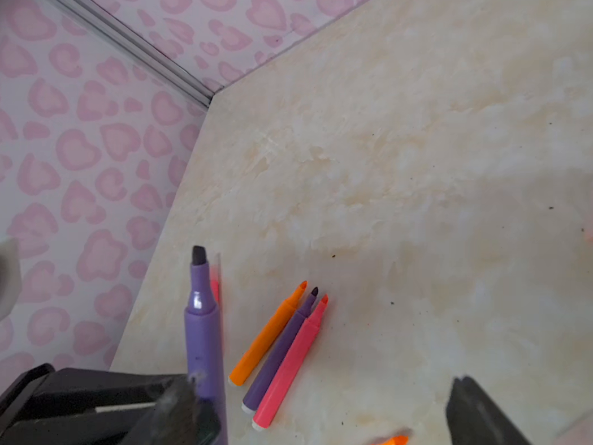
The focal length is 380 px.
In image terms, the vertical direction the purple pen near [263, 379] must move to reach the orange pen near [286, 311] is up.
To line up with the orange pen near [286, 311], the gripper should sidestep left.
In the image, the sideways direction away from the pink pen near [294, 360] for the gripper is right.
